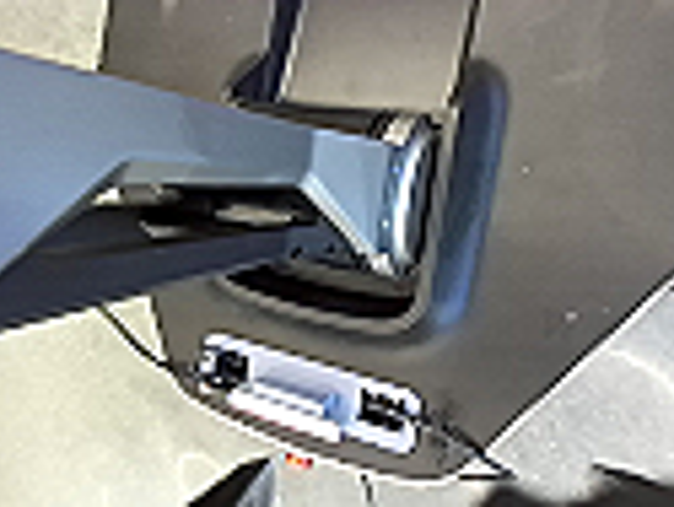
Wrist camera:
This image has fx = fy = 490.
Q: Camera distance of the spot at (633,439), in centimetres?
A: That's 60.0cm.
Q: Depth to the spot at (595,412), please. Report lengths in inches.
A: It's about 24.4in away.
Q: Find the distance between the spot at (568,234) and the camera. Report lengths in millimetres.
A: I'd estimate 342mm.
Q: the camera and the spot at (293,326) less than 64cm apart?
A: yep
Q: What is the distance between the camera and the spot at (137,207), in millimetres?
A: Estimated at 271mm.
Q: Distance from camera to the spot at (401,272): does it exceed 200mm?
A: yep
